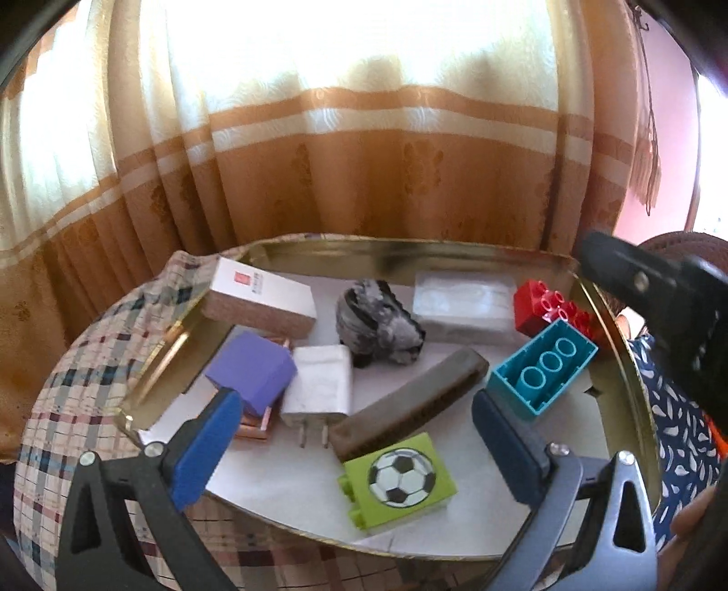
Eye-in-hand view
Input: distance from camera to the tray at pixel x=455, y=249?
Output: Around 20.3 cm.
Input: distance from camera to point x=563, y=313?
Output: Around 13.8 cm.
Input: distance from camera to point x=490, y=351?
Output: Around 17.2 cm.
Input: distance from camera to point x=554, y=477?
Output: Around 5.0 cm.
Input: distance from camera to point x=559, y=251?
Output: Around 32.1 cm.
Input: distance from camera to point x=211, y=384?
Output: Around 18.1 cm.
